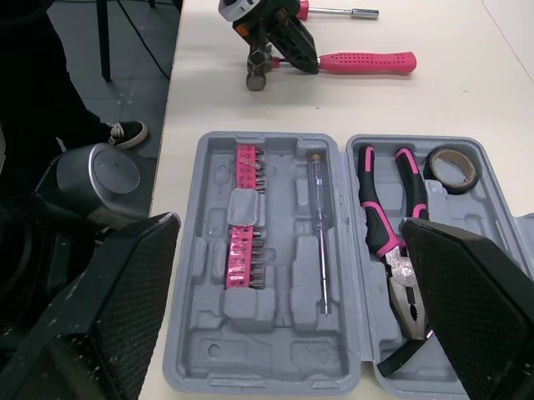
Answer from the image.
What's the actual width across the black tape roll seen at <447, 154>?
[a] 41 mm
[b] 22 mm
a
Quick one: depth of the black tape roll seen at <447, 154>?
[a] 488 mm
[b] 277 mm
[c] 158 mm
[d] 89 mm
b
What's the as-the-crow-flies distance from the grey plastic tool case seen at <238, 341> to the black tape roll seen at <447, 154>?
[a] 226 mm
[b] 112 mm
a
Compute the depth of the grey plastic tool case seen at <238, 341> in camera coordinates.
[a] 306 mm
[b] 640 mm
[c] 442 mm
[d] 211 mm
d
